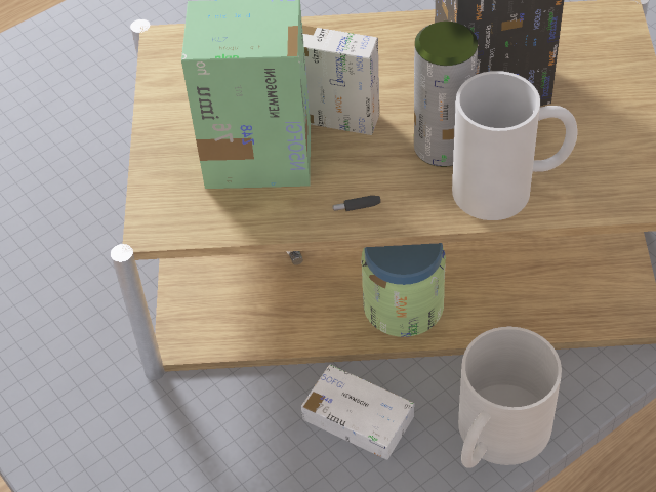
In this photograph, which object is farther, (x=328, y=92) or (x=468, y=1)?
(x=328, y=92)

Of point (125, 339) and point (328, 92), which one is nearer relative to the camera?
point (328, 92)

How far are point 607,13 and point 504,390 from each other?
38.8cm

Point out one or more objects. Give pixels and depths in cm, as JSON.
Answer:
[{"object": "plug", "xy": [358, 203], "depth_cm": 114.2}, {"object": "jar", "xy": [404, 287], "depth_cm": 121.3}, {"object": "mug", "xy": [507, 382], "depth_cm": 124.4}]

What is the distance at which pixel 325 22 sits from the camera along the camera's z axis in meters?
1.304

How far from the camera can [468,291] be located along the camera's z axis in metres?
1.309

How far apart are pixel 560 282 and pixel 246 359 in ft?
1.067

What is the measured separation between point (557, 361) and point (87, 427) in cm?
44.8

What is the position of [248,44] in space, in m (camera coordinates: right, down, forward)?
(-0.064, -0.163, 1.056)

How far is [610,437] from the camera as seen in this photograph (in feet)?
7.350

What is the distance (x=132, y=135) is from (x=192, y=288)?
188 millimetres

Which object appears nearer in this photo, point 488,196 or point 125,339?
point 488,196

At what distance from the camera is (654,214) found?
3.709ft

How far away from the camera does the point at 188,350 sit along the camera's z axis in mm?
1281

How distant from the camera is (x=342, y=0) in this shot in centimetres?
160.8

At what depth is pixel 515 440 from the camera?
116.3 centimetres

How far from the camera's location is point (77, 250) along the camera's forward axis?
138.1 centimetres

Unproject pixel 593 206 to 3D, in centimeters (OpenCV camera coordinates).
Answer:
(23.4, -3.5, 113.9)
